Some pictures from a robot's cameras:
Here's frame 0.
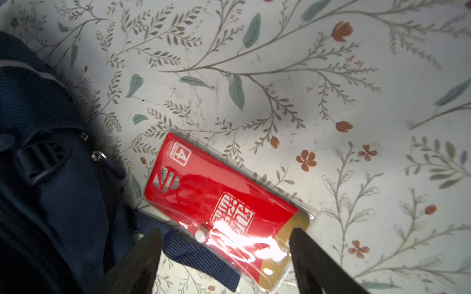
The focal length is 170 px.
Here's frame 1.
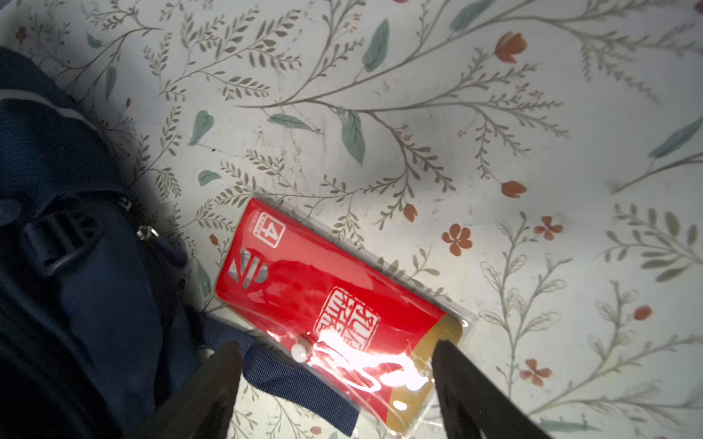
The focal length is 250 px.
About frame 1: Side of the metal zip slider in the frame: left.
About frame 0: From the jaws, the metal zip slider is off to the left as seen in the photo.
